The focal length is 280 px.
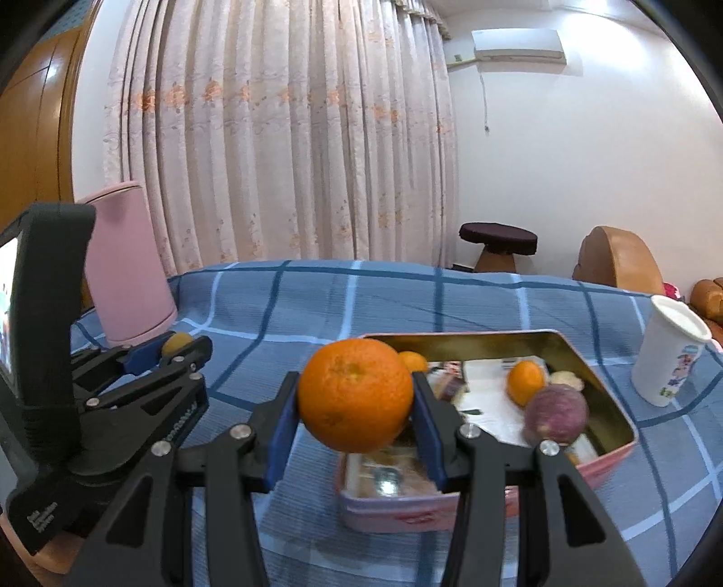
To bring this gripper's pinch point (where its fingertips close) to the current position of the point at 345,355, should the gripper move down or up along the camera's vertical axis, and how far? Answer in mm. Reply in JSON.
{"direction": "up", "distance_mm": 20}

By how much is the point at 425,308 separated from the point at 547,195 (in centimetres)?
231.6

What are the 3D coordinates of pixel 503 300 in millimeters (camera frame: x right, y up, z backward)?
(176, 11, -291)

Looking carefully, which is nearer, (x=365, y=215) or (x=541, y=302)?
(x=541, y=302)

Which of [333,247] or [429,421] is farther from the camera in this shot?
[333,247]

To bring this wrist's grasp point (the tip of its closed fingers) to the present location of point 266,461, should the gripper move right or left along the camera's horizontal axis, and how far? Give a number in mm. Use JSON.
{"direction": "left", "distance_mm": 24}

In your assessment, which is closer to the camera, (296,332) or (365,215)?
(296,332)

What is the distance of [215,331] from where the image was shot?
340 millimetres

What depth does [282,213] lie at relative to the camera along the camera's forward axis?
1.169 m

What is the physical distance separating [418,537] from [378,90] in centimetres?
187.3

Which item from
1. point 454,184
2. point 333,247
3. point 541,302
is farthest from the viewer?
point 454,184

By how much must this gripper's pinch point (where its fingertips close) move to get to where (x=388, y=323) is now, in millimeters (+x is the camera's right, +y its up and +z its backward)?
(39, 20, -182)

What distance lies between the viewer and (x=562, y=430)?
0.128 meters

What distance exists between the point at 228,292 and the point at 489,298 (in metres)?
0.346

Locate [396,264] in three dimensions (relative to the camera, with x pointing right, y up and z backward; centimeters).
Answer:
(5.6, 5.7, -35.1)

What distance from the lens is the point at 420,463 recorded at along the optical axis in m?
0.164

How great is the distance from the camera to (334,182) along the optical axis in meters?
1.264

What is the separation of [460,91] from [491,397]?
2.696 m

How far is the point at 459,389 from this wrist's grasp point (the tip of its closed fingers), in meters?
0.097

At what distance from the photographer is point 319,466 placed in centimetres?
16.7

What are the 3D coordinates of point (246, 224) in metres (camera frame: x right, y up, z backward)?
(-0.447, 0.355, -1.067)

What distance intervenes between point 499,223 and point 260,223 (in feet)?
6.693

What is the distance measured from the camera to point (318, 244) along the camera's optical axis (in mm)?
1400

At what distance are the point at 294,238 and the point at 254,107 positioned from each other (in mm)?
657

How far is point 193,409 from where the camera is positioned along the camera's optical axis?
104 millimetres

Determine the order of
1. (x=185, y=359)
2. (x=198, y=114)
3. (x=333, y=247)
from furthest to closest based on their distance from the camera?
(x=333, y=247), (x=198, y=114), (x=185, y=359)

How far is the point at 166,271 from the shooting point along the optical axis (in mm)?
844
